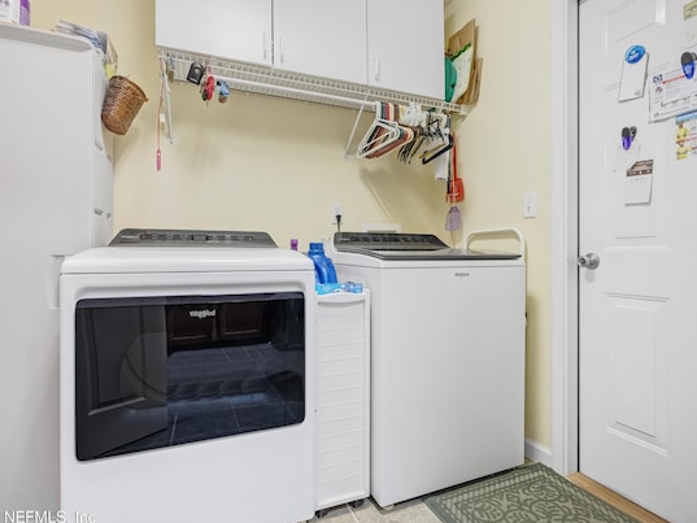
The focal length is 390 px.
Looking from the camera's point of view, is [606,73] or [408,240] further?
[408,240]

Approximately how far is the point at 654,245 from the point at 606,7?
0.98m

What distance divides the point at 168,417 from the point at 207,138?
1355 mm

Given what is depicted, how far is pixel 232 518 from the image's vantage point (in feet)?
4.04

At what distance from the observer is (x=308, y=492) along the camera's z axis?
4.30 feet

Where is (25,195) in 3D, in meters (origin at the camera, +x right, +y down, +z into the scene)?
(-1.07, -0.22, 1.36)

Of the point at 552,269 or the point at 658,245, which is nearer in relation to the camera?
the point at 658,245

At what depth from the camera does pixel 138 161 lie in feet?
6.18

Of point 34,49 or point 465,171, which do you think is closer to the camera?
point 34,49

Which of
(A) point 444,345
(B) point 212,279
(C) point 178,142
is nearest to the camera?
(B) point 212,279

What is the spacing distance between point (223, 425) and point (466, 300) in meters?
0.98

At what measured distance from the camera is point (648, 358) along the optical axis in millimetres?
1379

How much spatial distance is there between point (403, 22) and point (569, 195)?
1.22 meters

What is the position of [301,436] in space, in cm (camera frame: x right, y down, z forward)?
(-15, 58, 130)

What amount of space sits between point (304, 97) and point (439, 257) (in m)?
1.19

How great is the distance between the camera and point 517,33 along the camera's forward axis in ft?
6.10

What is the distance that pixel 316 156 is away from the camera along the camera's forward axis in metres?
2.21

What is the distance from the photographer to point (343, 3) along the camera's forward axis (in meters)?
1.89

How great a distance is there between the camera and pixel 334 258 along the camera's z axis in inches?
72.9

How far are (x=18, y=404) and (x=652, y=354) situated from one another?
2.21 meters

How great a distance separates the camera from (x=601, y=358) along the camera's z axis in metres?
1.54

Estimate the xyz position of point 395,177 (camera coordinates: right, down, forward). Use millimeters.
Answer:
(292, -521, 2402)

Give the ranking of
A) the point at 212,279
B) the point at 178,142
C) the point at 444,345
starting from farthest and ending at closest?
the point at 178,142 > the point at 444,345 > the point at 212,279
